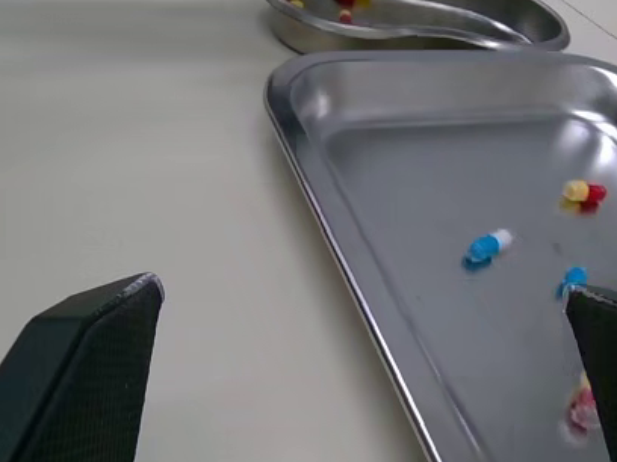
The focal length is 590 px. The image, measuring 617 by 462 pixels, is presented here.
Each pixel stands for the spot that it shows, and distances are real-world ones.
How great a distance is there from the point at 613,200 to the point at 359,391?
0.565 ft

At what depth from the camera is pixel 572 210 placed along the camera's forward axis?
0.858ft

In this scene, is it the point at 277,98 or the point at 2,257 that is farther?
the point at 277,98

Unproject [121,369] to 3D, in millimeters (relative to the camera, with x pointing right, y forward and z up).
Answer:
(-26, 81, -19)

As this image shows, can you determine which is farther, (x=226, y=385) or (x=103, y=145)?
(x=103, y=145)

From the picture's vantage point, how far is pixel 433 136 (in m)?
0.285

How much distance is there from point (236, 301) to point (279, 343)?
0.071ft

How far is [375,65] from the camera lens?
278mm

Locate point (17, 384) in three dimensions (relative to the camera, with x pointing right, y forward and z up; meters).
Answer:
(-0.032, 0.063, -0.017)

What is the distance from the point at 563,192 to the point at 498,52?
8.5cm

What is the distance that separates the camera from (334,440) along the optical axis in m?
0.162

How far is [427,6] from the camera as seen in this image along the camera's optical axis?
1.294 feet

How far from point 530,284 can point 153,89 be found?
0.190 metres

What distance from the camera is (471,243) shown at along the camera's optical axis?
0.235m

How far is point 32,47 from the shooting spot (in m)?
0.297

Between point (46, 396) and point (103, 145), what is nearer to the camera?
point (46, 396)

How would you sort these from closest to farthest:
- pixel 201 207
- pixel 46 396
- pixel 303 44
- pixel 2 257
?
pixel 46 396, pixel 2 257, pixel 201 207, pixel 303 44

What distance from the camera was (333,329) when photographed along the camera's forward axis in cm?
19.1

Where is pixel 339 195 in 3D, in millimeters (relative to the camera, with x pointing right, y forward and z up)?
(10, 203, 12)

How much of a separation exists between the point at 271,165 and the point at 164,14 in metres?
0.148

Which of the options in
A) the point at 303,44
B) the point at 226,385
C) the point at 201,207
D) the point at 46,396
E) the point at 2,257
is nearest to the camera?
the point at 46,396

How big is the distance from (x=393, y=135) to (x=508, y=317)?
11.0 cm

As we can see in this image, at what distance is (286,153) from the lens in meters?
0.218
